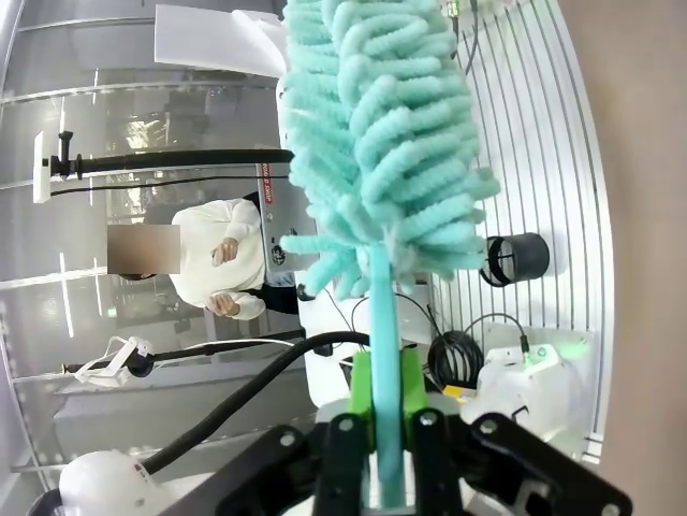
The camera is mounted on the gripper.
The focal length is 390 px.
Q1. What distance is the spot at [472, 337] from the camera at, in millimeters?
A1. Depth: 724 millimeters.

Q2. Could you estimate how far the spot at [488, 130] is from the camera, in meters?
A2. 0.639 meters or so.

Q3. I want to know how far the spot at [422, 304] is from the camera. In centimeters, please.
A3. It's roughly 82.9 centimeters from the lens.

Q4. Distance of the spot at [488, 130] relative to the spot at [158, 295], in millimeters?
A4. It comes to 2336 millimeters.

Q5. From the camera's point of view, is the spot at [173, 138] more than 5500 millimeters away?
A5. No

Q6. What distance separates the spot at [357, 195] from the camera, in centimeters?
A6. Roughly 12.8 centimeters.

